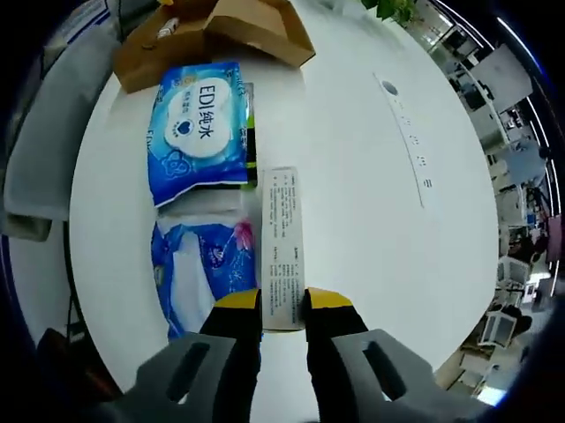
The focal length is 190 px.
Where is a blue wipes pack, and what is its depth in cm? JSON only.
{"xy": [201, 132], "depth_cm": 16.3}
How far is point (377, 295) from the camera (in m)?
0.204
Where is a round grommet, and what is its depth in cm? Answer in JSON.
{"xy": [389, 88], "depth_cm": 28.2}
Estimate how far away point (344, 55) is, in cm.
27.8
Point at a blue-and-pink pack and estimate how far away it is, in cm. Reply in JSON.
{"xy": [207, 265], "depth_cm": 12.6}
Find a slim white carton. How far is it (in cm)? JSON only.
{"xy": [282, 238], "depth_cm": 12.0}
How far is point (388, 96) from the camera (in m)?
0.275
